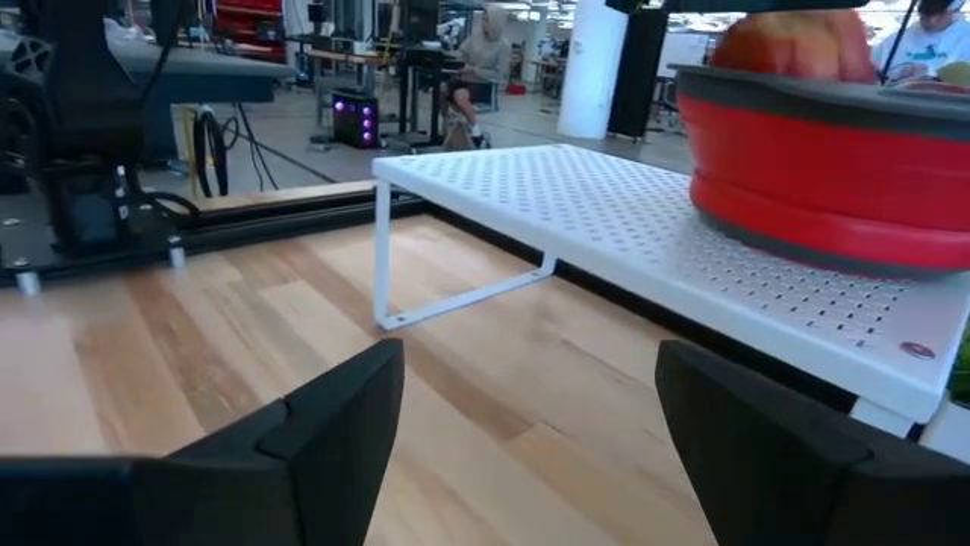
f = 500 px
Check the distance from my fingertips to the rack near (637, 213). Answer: 20.4 cm.
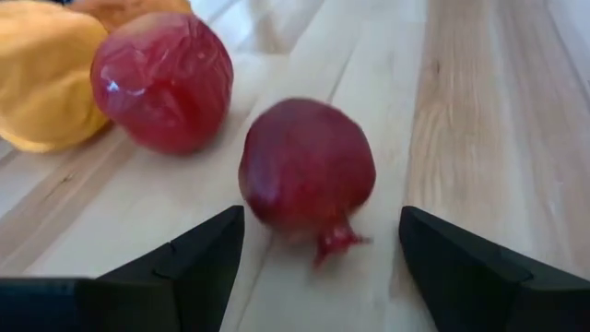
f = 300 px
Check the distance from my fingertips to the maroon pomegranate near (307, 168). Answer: 2.9 cm.
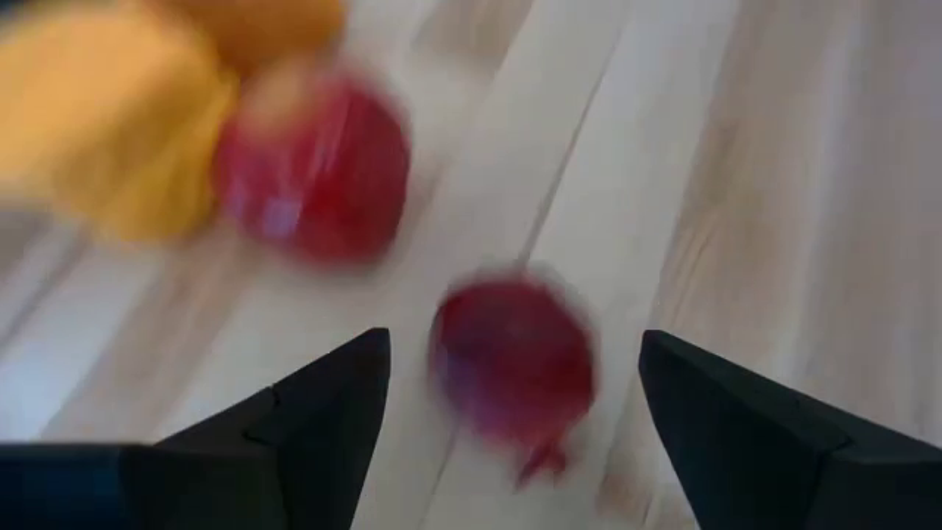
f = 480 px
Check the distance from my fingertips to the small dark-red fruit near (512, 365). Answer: 0.7 cm.
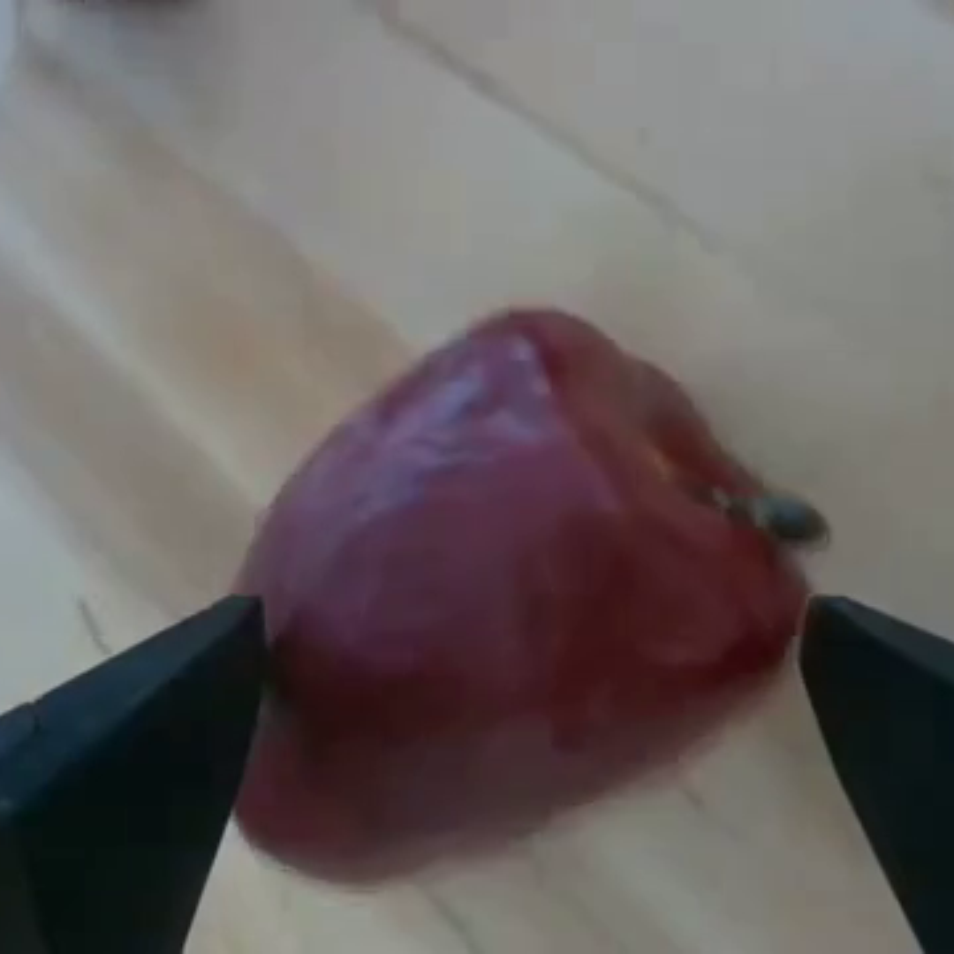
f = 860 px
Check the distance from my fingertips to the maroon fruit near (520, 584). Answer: 1.5 cm.
